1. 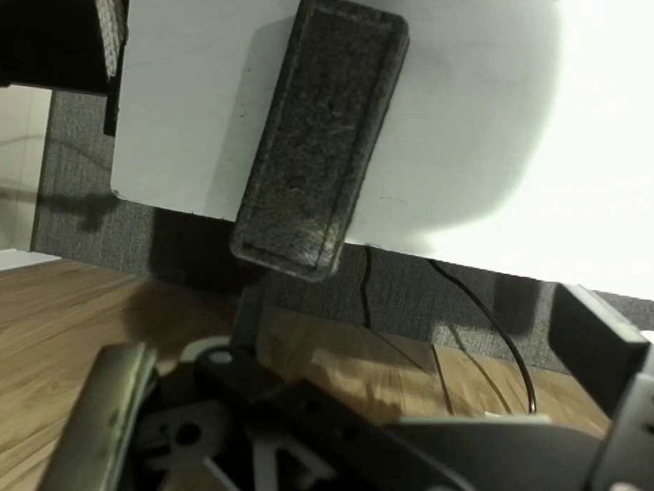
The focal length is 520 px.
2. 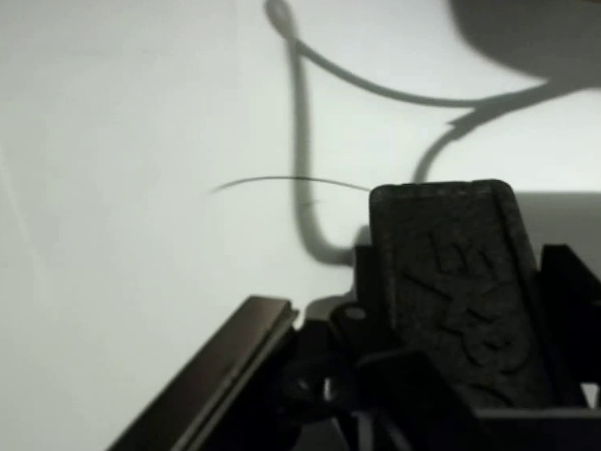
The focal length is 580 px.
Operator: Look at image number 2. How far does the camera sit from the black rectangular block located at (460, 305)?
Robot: 142 mm.
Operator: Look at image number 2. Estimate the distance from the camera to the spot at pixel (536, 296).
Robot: 141 mm.
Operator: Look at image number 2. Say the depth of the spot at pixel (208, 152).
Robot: 277 mm.
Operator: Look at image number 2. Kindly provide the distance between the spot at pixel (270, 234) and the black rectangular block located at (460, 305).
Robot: 103 mm.
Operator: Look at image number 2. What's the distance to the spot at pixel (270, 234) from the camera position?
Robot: 229 mm.
